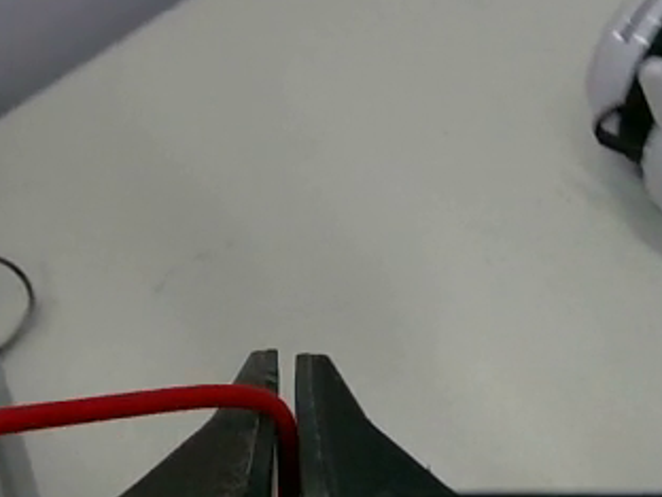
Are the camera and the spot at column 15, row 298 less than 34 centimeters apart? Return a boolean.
False
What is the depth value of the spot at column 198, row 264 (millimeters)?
About 532 millimeters.
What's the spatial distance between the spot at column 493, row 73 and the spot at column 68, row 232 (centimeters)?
About 31.2 centimeters.
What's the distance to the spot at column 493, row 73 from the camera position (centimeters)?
About 54.6 centimeters.
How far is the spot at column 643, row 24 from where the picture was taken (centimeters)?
About 40.5 centimeters.
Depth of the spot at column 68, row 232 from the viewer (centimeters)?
About 58.6 centimeters.
